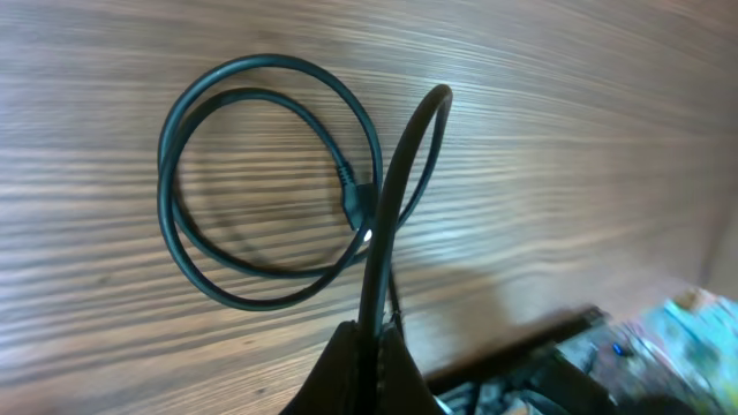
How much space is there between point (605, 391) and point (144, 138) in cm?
44.8

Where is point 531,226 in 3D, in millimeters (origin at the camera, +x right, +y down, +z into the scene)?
(152, 17, 353)

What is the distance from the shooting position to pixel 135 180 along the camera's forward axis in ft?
0.576

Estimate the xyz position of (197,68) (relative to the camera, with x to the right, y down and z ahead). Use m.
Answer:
(-0.080, -0.065, 0.173)

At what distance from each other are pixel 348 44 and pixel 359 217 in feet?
0.332

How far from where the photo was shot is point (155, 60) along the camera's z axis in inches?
6.43

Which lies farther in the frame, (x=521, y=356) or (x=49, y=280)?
(x=521, y=356)

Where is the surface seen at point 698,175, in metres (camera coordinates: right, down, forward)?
(0.453, -0.046, 0.510)

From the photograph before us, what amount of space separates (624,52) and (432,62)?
217 mm

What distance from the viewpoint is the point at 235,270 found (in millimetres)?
217

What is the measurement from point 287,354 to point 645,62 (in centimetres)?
41.2

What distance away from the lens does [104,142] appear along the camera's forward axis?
164mm

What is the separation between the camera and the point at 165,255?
19.5 centimetres

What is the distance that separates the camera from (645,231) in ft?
1.599

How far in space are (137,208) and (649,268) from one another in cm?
64.1

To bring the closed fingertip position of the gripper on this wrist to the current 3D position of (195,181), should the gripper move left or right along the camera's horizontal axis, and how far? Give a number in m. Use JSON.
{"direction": "left", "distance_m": 0.088}

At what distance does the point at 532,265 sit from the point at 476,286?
76mm

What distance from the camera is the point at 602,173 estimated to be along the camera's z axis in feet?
1.260

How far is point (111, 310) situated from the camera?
190mm

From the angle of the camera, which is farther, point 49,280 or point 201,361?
point 201,361

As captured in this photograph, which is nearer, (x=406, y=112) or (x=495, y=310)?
(x=406, y=112)

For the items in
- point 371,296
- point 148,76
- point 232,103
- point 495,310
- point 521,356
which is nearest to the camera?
point 371,296

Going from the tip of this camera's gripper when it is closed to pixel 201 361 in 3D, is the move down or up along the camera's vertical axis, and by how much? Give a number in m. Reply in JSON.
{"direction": "down", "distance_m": 0.059}

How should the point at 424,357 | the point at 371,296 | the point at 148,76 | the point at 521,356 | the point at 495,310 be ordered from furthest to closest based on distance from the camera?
the point at 521,356, the point at 495,310, the point at 424,357, the point at 148,76, the point at 371,296

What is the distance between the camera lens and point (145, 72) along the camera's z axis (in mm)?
163

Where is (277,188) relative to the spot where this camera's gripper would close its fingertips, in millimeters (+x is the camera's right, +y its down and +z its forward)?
(-52, -45, 117)

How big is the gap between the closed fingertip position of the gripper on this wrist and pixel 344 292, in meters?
0.172
